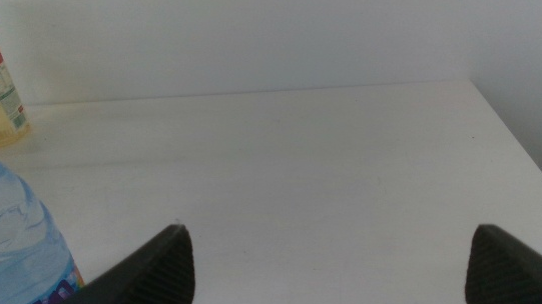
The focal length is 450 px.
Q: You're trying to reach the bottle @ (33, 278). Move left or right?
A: left
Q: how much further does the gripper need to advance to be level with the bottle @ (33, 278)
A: approx. 9.5 centimetres
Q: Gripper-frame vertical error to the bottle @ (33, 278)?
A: 7.9 centimetres down
